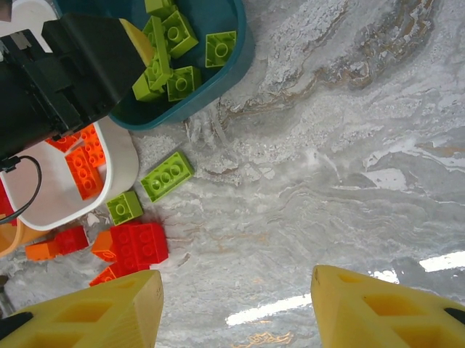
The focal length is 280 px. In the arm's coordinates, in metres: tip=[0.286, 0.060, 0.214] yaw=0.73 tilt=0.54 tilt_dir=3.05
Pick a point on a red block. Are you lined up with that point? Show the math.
Red block: at (71, 241)
Going straight down, the gripper lands at: (312, 198)
Offset right in the picture ≈ -0.309 m
Offset up in the picture ≈ -0.065 m
Picture right, in the arm's axes = (cos(yaw), sin(yaw)) = (cos(0.73), sin(0.73)) = (0.745, 0.667)
Picture up, in the arm's axes = (-sin(yaw), cos(yaw)) = (-0.667, 0.745)
Move = offset right × picture right + offset up × picture up = -0.309 × (0.745, 0.667) + (-0.065) × (-0.667, 0.745) = (-0.187, -0.255) m
Target = tip + move = (0.286, 0.060) + (-0.187, -0.255) = (0.099, -0.195) m
Length of the move = √((-0.187)² + (-0.255)²) = 0.316 m
Lined up (within 0.02 m)? 0.316 ≥ 0.02, so no
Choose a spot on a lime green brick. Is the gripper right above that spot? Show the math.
Lime green brick: at (175, 170)
Going straight down, the gripper lands at: (312, 198)
Offset right in the picture ≈ -0.150 m
Offset up in the picture ≈ 0.028 m
Picture right, in the arm's axes = (cos(yaw), sin(yaw)) = (cos(0.73), sin(0.73)) = (0.745, 0.667)
Picture up, in the arm's axes = (-sin(yaw), cos(yaw)) = (-0.667, 0.745)
Move = offset right × picture right + offset up × picture up = -0.150 × (0.745, 0.667) + 0.028 × (-0.667, 0.745) = (-0.130, -0.079) m
Target = tip + move = (0.286, 0.060) + (-0.130, -0.079) = (0.156, -0.019) m
Length of the move = √((-0.130)² + (-0.079)²) = 0.152 m
Lined up (within 0.02 m)? 0.152 ≥ 0.02, so no
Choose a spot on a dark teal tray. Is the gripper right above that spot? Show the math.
Dark teal tray: at (208, 16)
Going straight down, the gripper lands at: (312, 198)
Offset right in the picture ≈ -0.102 m
Offset up in the picture ≈ 0.191 m
Picture right, in the arm's axes = (cos(yaw), sin(yaw)) = (cos(0.73), sin(0.73)) = (0.745, 0.667)
Picture up, in the arm's axes = (-sin(yaw), cos(yaw)) = (-0.667, 0.745)
Move = offset right × picture right + offset up × picture up = -0.102 × (0.745, 0.667) + 0.191 × (-0.667, 0.745) = (-0.203, 0.074) m
Target = tip + move = (0.286, 0.060) + (-0.203, 0.074) = (0.083, 0.134) m
Length of the move = √((-0.203)² + 0.074²) = 0.216 m
Lined up (within 0.02 m)? 0.216 ≥ 0.02, so no
